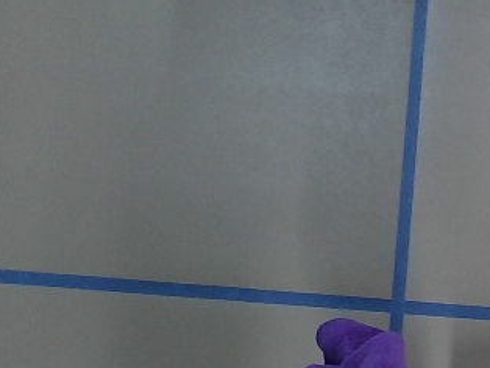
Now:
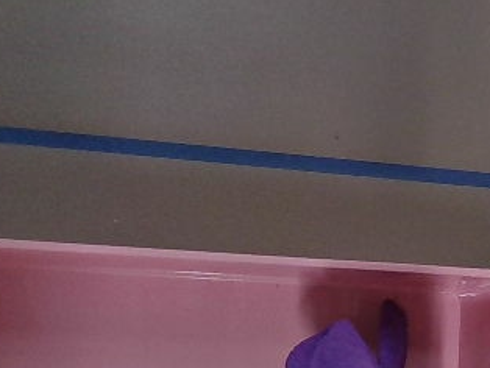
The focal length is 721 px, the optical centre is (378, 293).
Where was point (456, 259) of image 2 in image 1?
out of view
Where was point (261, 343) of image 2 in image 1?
out of view
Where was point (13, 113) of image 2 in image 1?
[482, 293]
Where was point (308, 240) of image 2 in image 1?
out of view
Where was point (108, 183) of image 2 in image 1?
out of view
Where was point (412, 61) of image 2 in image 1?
out of view
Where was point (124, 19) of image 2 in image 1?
out of view
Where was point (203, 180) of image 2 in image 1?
out of view
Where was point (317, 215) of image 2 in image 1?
out of view
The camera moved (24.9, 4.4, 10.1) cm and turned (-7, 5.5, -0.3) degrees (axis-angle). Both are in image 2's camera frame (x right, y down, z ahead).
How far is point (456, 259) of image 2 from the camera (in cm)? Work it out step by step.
In image 1: out of view, so can't triangulate
Depth by eye ≈ 48.7 cm
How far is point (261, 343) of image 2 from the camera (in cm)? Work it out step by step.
In image 1: out of view, so can't triangulate
Depth by eye ≈ 46.3 cm
